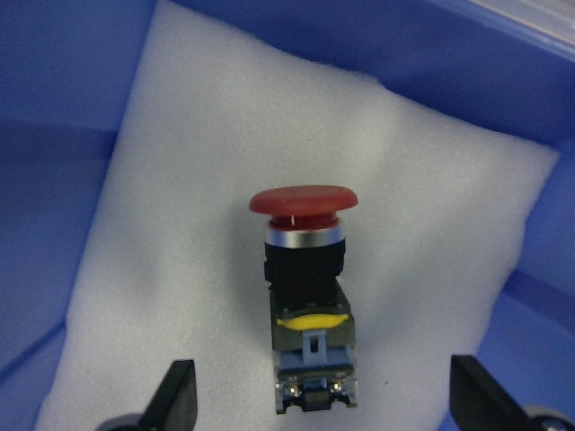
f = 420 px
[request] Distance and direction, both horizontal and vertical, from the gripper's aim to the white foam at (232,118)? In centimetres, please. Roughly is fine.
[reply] 3 centimetres to the left, 9 centimetres up
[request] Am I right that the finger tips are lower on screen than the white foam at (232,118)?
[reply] yes
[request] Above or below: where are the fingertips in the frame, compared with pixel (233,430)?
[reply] above
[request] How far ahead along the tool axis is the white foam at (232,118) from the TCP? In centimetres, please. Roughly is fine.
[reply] 2 centimetres
